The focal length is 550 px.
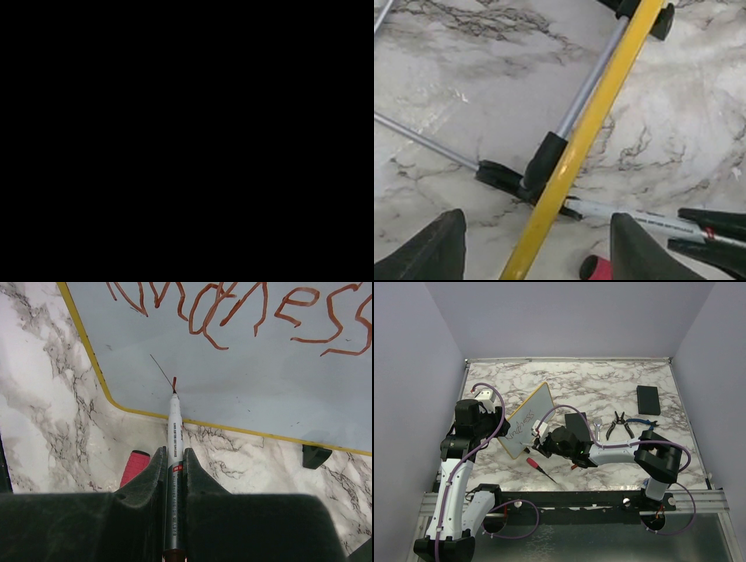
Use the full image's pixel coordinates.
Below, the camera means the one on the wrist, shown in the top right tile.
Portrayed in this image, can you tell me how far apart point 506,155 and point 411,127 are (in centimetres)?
6.3

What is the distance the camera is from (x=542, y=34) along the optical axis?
369 mm

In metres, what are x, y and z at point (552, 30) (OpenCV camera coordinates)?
(-0.005, -0.074, 0.370)

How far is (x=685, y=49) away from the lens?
0.392m

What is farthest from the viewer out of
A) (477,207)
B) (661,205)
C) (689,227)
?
(661,205)

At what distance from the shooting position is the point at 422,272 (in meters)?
0.102

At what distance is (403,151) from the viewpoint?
1.126 feet

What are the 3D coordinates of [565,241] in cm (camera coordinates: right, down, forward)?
(0.3, 6.7, 36.3)

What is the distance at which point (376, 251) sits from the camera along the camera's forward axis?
336 millimetres

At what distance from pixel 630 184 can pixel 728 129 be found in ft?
0.278

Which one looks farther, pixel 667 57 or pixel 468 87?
pixel 667 57

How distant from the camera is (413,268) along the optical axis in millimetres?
101

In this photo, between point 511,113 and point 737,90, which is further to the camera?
point 737,90

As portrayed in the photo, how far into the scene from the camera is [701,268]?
382mm

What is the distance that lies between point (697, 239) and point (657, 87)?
0.141 m

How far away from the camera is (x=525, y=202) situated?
13.97 inches

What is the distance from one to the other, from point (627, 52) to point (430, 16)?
0.236 m
